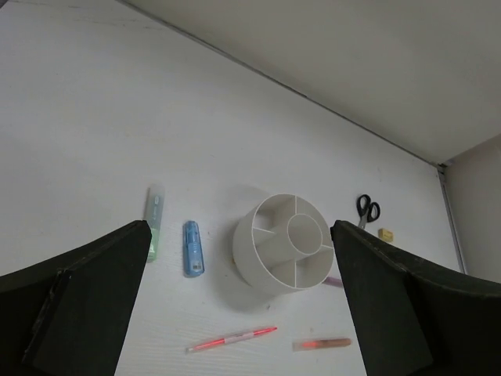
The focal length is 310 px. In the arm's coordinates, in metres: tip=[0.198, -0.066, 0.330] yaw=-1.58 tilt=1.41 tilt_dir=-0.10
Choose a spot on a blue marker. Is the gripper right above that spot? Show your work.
Blue marker: at (193, 258)
Spot straight below the gripper: (138, 309)
Offset right in the image ~ 0.065 m
Offset up in the image ~ 0.074 m
Image right, in the arm's axes = (cos(yaw), sin(yaw)) = (cos(-1.58), sin(-1.58)) = (-0.009, -1.000)
Image up, in the arm's axes = (-sin(yaw), cos(yaw)) = (1.000, -0.009)
Move = offset right * image right + offset up * image up = 0.065 * (-0.009, -1.000) + 0.074 * (1.000, -0.009) = (0.073, -0.066) m
Target = tip + move = (0.198, -0.066) + (0.073, -0.066) = (0.271, -0.132) m
Distance to move = sqrt(0.073**2 + (-0.066)**2) = 0.098 m
Lined up (within 0.02 m)? 0.098 >= 0.02, so no
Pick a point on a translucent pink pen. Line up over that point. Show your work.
Translucent pink pen: at (244, 336)
Spot straight below the gripper: (138, 309)
Offset right in the image ~ 0.157 m
Offset up in the image ~ -0.030 m
Image right, in the arm's axes = (cos(yaw), sin(yaw)) = (cos(-1.58), sin(-1.58)) = (-0.009, -1.000)
Image up, in the arm's axes = (-sin(yaw), cos(yaw)) = (1.000, -0.009)
Move = offset right * image right + offset up * image up = 0.157 * (-0.009, -1.000) + (-0.030) * (1.000, -0.009) = (-0.031, -0.157) m
Target = tip + move = (0.198, -0.066) + (-0.031, -0.157) = (0.167, -0.223) m
Distance to move = sqrt((-0.031)**2 + (-0.157)**2) = 0.160 m
Lined up already (within 0.02 m)? 0.160 >= 0.02, so no
